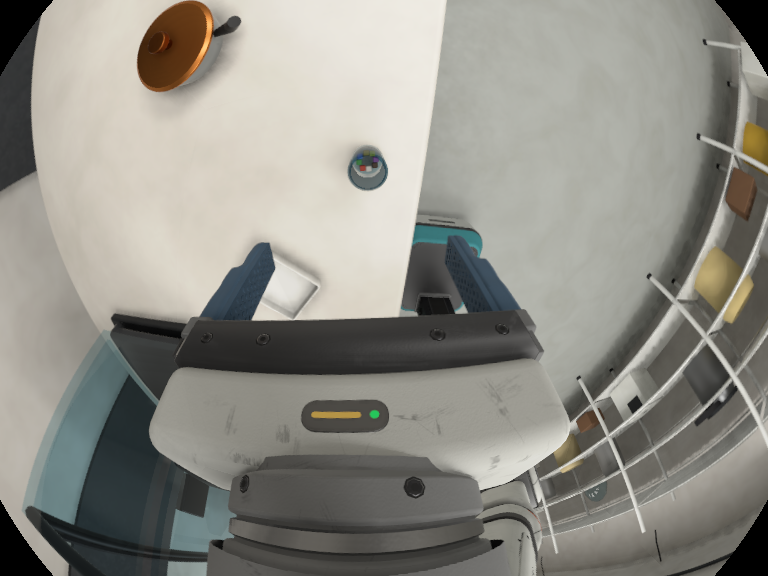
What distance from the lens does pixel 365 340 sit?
7.1 centimetres

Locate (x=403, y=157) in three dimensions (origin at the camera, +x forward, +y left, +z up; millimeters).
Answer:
(430, -35, 232)

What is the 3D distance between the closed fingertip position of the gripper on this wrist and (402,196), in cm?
35.0

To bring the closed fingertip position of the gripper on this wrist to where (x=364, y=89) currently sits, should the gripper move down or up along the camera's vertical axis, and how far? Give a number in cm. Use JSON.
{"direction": "up", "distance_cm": 30.7}

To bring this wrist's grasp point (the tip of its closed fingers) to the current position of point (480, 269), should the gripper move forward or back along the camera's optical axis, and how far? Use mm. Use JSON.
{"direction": "back", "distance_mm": 37}

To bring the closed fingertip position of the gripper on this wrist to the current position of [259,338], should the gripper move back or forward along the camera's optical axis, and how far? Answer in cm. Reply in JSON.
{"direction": "back", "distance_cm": 9.1}

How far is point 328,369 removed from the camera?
6.3cm

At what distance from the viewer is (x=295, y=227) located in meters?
0.496

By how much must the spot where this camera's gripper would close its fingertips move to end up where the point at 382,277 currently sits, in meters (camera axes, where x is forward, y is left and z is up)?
(0.419, -0.013, 0.000)

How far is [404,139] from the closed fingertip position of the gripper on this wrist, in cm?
34.7

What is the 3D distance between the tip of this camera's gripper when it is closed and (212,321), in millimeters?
102

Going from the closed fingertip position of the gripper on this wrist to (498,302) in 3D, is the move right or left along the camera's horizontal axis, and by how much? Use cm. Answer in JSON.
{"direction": "right", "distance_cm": 6.4}

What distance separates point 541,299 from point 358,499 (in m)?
2.175

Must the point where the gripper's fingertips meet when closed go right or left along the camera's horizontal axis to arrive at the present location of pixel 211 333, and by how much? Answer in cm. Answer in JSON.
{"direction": "left", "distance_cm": 3.9}

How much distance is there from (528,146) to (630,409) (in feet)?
10.145

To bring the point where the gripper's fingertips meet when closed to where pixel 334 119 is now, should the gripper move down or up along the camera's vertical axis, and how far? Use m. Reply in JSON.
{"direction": "up", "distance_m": 0.263}

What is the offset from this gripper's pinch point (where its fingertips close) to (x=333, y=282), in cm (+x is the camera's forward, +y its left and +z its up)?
(41.9, 9.6, -1.1)

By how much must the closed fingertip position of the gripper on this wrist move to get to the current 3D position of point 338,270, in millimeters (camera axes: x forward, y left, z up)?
(401, 82, 15)

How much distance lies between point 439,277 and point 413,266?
0.153 metres

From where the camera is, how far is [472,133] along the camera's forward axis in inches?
44.09
